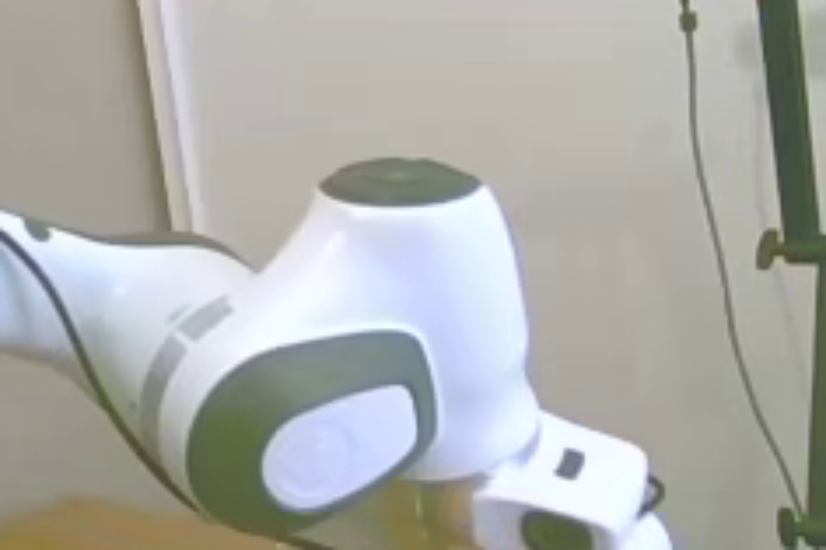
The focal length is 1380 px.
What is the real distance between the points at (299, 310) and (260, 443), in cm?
5.8
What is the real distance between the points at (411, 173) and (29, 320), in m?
0.18
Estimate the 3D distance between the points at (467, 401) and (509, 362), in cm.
2.5
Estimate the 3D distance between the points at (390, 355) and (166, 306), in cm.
11.0
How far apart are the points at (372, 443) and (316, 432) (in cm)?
2.6
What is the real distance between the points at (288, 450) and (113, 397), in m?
0.12
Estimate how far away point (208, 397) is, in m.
0.55
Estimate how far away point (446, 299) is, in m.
0.57
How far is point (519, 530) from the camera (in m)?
0.62
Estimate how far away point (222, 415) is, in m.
0.55
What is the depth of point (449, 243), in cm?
56.8
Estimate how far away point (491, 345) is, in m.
0.59
